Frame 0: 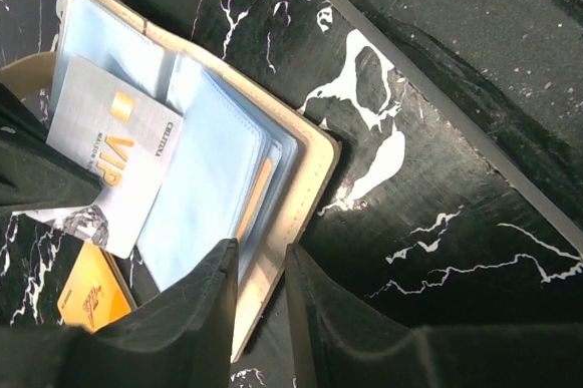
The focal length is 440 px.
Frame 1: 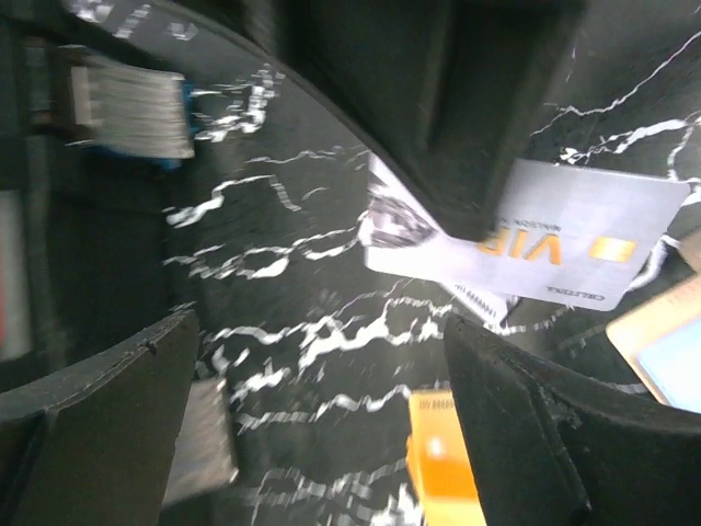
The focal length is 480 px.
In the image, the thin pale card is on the right.
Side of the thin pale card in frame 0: left.
